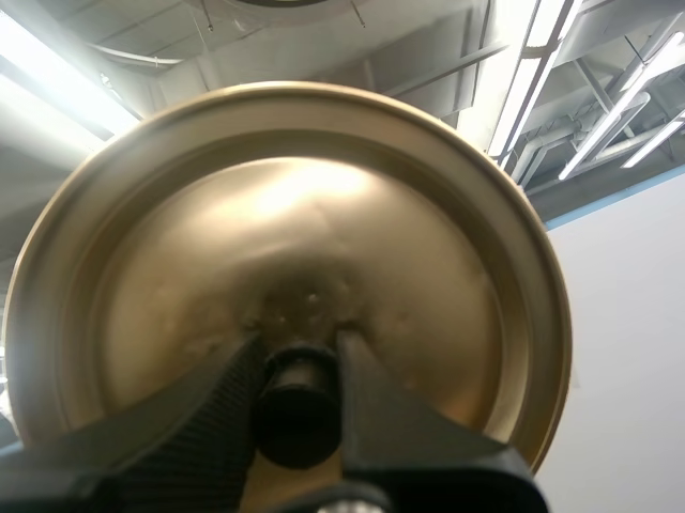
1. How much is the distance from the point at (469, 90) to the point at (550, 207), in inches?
124.5 in
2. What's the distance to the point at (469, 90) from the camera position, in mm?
2444 mm
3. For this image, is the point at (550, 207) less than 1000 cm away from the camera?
yes
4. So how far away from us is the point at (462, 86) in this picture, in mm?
2365 mm
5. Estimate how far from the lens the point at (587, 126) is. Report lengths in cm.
430.9 cm
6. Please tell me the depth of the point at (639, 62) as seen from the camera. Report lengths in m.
3.499 m
